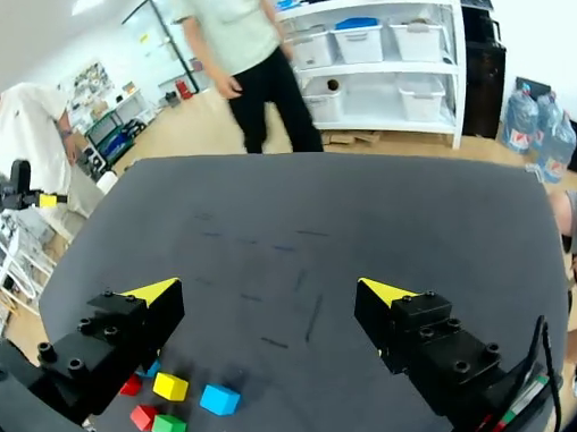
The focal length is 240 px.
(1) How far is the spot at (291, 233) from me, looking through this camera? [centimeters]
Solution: 35.8
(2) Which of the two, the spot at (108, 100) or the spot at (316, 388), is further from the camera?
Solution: spot at (108, 100)
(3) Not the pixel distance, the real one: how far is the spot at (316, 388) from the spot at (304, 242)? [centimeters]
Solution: 19.9
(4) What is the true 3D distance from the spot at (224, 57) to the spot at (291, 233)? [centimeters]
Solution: 76.1
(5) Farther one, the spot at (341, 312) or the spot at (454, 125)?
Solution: spot at (454, 125)
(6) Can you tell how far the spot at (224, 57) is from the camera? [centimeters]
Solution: 73.2
